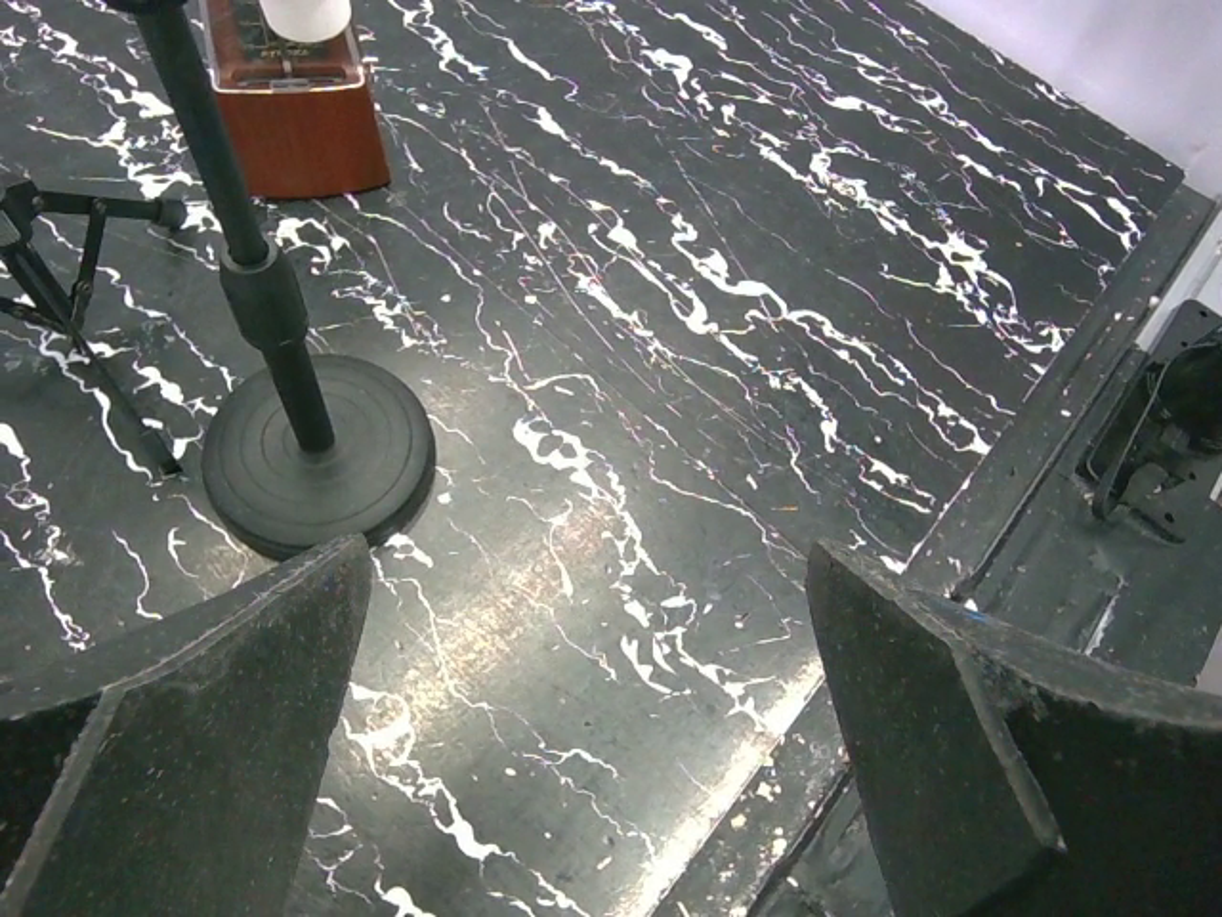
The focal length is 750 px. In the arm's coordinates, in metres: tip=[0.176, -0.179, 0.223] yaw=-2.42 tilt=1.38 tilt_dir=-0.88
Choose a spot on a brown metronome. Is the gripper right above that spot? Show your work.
Brown metronome: at (294, 100)
Where the gripper would land: (511, 731)
Offset right in the picture ≈ -0.140 m
Offset up in the picture ≈ 0.310 m
Picture right, in the arm's axes = (cos(yaw), sin(yaw)) = (cos(-2.42), sin(-2.42)) = (-0.751, -0.661)
Picture up, in the arm's axes = (-sin(yaw), cos(yaw)) = (0.661, -0.751)
Move = offset right × picture right + offset up × picture up = -0.140 × (-0.751, -0.661) + 0.310 × (0.661, -0.751) = (0.310, -0.140) m
Target = tip + move = (0.176, -0.179) + (0.310, -0.140) = (0.486, -0.319) m
Length of the move = √(0.310² + (-0.140)²) = 0.340 m
Lined up (within 0.02 m)? 0.340 ≥ 0.02, so no
